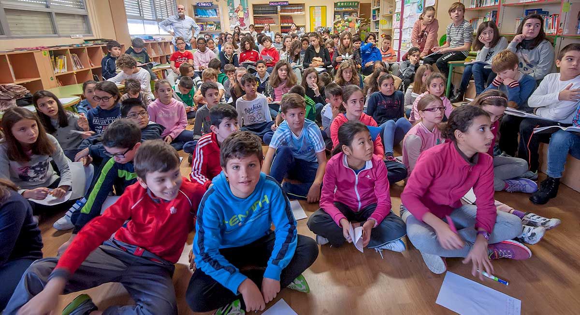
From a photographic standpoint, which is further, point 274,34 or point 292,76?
point 274,34

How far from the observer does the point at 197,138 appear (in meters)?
2.94

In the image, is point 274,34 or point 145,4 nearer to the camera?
point 145,4

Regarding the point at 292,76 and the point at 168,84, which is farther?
the point at 292,76

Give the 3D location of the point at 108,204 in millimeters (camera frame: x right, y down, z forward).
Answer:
(-908, 238, 1569)

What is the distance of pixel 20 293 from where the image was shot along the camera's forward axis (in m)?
1.02

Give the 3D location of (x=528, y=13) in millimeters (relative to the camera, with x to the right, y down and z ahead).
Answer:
(2991, -1812, 3924)

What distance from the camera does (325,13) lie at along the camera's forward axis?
10961 millimetres

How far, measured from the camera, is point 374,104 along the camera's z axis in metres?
2.98

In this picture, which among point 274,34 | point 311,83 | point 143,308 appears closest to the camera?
point 143,308

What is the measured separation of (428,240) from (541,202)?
42.6 inches

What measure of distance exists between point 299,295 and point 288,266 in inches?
6.5

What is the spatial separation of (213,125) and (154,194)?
0.74 meters

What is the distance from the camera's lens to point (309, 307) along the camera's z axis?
127 centimetres

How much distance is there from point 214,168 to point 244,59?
4.36m

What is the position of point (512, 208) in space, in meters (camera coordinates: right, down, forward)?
(1.27, 0.29, 1.80)

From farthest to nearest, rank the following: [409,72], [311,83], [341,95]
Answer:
[409,72]
[311,83]
[341,95]

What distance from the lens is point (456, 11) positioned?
445 centimetres

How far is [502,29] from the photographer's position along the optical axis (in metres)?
4.03

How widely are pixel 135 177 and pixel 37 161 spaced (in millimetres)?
771

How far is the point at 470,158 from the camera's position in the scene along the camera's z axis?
140cm

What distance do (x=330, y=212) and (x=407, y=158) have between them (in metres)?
0.94

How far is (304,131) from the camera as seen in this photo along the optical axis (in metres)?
2.13
